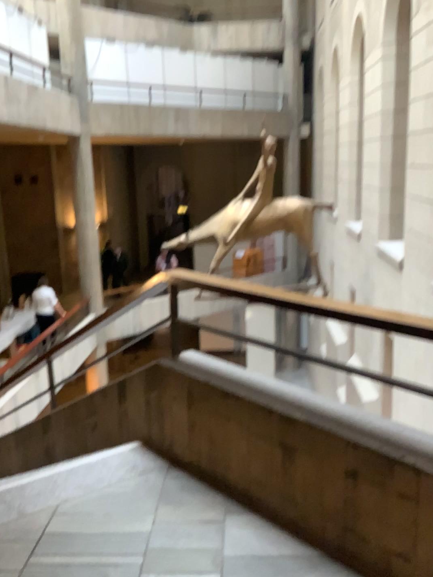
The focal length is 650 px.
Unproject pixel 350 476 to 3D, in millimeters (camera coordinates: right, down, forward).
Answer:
(495, 692, 2401)

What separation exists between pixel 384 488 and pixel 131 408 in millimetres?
1820

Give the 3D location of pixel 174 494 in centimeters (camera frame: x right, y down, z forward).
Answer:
(-19, 91, 287)

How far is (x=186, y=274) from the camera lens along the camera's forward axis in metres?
3.27

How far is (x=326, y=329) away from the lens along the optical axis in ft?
8.35

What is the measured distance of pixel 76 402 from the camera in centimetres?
435

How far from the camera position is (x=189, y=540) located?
249cm

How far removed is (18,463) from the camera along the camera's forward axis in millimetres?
3173

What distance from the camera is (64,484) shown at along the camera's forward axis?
2.95m

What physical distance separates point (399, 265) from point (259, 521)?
1.17 metres

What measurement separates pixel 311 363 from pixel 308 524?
0.64 meters

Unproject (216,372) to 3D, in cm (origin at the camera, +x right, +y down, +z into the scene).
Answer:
(0, 39, 302)

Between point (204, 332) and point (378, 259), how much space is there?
1.14 meters

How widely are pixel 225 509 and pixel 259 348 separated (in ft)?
2.35

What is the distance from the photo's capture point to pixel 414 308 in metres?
2.17

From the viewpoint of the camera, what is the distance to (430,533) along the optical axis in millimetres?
2141

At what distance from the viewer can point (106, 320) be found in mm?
3953
